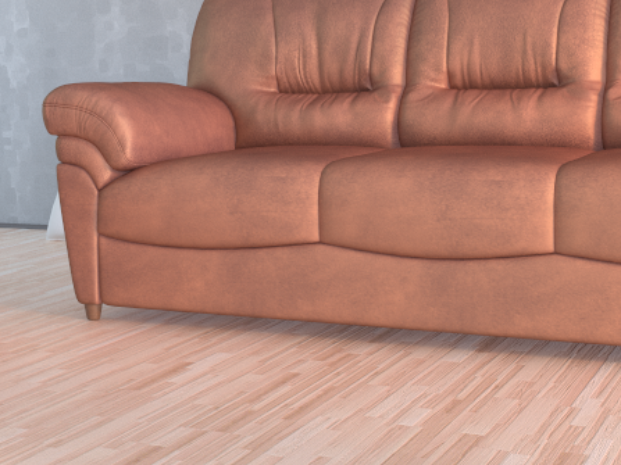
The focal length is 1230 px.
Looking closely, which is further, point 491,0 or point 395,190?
point 491,0

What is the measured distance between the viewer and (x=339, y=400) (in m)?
2.55

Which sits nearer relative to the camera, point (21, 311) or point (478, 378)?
point (478, 378)

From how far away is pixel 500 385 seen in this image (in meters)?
2.68

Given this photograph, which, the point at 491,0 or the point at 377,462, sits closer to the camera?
the point at 377,462

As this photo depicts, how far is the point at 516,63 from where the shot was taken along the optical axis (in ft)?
11.6

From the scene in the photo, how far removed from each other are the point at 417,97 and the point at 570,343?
874 millimetres

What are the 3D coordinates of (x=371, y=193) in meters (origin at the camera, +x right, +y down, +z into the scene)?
(0.14, -0.09, 2.98)

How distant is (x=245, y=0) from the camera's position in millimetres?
3904

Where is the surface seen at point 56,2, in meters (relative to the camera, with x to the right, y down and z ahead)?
(-1.11, -1.01, 5.27)

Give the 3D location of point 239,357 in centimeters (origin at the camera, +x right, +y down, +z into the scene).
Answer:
(-17, 29, 293)

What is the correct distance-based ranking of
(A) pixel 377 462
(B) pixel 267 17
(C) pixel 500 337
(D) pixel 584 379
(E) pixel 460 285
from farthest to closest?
(B) pixel 267 17, (C) pixel 500 337, (E) pixel 460 285, (D) pixel 584 379, (A) pixel 377 462

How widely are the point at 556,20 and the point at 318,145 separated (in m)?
0.75

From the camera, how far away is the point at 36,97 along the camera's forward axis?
5.37 m

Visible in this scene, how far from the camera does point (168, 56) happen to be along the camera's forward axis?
5097 mm

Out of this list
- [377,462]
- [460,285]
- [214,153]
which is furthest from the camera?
[214,153]

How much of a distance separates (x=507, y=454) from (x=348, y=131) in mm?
1577

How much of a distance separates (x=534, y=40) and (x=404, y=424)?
149 centimetres

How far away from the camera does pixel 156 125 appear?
3363 millimetres

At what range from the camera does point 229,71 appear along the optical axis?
3.85 metres

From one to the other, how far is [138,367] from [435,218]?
0.77 meters

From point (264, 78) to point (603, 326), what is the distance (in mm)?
1426

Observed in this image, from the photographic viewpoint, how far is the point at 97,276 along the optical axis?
10.9 ft
